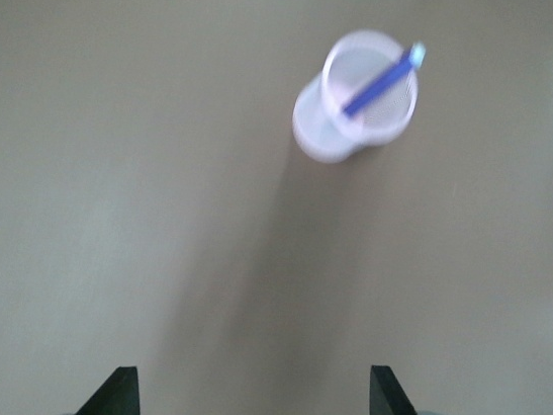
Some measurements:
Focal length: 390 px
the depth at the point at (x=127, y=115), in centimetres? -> Approximately 38 cm
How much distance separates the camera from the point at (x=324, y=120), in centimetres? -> Approximately 37 cm
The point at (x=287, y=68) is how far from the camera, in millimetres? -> Approximately 422 mm
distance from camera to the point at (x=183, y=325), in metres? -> Approximately 0.37 m
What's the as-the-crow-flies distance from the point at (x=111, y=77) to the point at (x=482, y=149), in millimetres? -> Approximately 423 mm
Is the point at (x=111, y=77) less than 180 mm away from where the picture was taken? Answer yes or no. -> No
